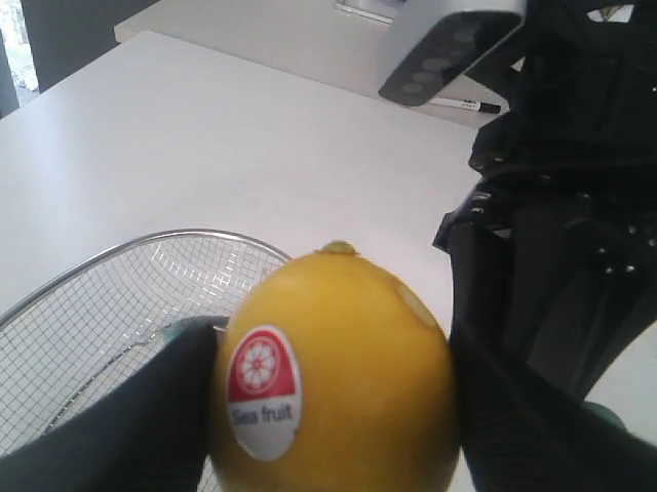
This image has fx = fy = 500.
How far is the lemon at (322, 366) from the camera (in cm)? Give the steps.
Physical size ≈ 4.9 cm
Opposite edges: (215, 366), (452, 366)
Size in the image = 452 − 215 = 237 px
Depth = focal length × physical size / size in the image = 500 × 4.9 / 237 = 10.3 cm
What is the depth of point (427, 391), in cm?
9.9
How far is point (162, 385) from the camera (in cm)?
8.6
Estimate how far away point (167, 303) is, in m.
0.406
